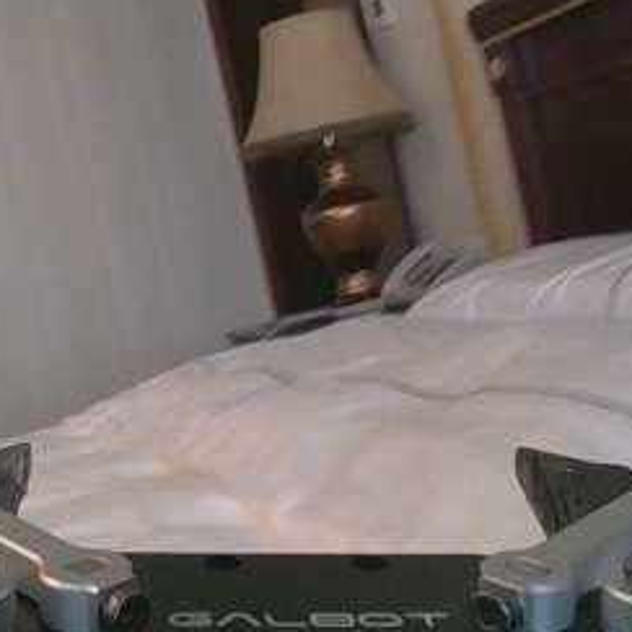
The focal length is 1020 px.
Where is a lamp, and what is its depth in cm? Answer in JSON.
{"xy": [325, 94], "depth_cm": 239.9}
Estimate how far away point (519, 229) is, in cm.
224.6
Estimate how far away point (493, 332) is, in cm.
94.4
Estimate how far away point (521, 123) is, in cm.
207.3
